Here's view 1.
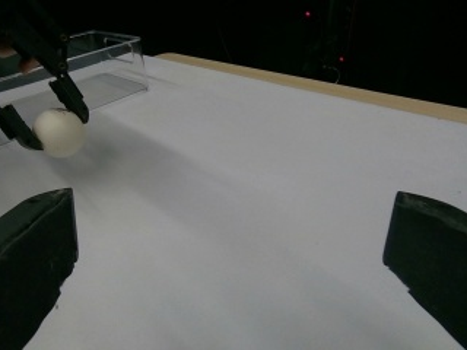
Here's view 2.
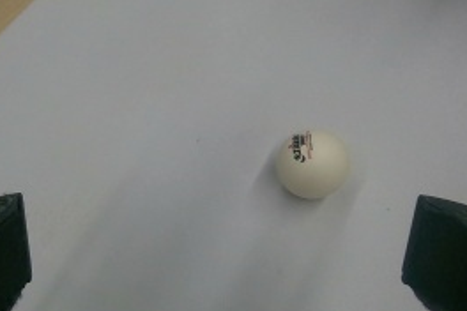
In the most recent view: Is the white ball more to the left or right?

right

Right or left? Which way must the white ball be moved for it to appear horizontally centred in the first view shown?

right

